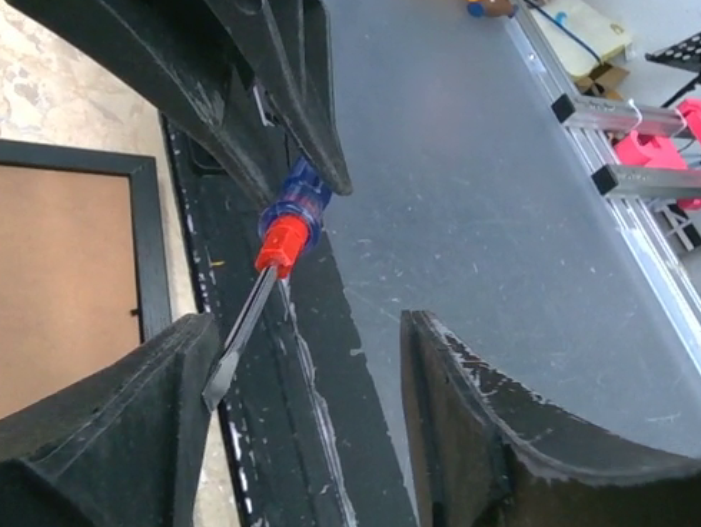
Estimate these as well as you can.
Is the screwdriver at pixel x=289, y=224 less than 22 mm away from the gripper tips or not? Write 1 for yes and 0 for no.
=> 0
